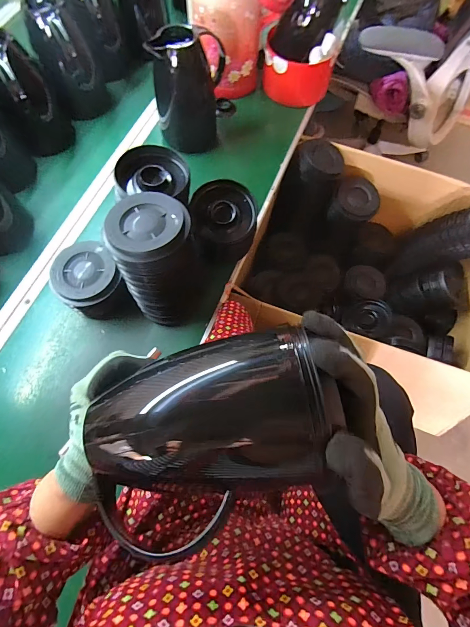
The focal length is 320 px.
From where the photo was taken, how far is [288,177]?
883 mm

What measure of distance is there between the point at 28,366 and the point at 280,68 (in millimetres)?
843

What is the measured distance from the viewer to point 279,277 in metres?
0.936

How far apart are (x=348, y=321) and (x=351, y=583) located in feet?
2.234

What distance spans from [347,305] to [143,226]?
64.3cm

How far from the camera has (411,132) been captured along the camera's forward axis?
1188 mm

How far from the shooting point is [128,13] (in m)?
0.774

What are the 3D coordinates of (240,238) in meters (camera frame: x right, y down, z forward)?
(0.010, -0.147, 0.615)

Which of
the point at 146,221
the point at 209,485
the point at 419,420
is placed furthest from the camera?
the point at 419,420

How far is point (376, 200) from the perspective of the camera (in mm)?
810

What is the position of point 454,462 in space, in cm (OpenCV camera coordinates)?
(84.5, 57.3, 121.6)

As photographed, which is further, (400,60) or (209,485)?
(400,60)

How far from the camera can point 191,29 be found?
580 mm

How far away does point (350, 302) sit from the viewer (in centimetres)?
89.8

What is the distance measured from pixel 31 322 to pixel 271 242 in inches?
25.91

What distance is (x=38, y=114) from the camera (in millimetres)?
672

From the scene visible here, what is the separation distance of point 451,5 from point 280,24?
54.06 inches

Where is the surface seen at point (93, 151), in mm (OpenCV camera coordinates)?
(-334, -382, 744)

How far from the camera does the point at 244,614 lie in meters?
0.225

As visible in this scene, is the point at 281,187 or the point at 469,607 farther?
the point at 281,187

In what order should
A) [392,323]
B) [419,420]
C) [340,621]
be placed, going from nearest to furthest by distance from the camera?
[340,621], [419,420], [392,323]

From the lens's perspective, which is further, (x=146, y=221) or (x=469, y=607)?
(x=146, y=221)

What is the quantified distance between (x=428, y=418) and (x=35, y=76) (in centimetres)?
109.9
